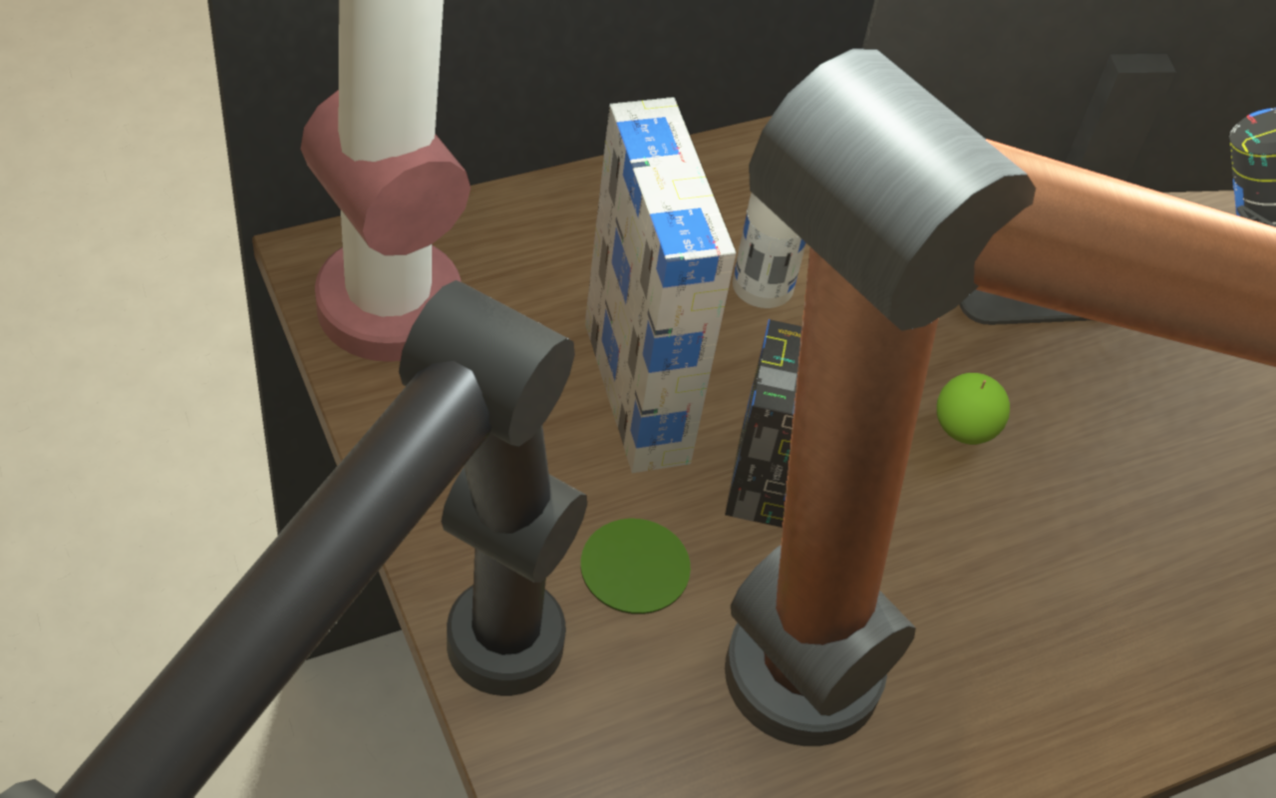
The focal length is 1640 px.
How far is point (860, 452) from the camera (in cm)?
100.3
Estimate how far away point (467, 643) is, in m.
1.321
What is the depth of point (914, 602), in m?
1.429
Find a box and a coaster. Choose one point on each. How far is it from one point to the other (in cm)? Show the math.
Box: at (656, 282), depth: about 130.4 cm
Coaster: at (635, 566), depth: about 141.9 cm
Difference in the image plane: about 23.7 cm
Depth difference = 141.9 - 130.4 = 11.5 cm
Distance = sqrt(difference in the image plane^2 + depth difference^2) = sqrt(23.7^2 + 11.5^2) = 26.3 cm
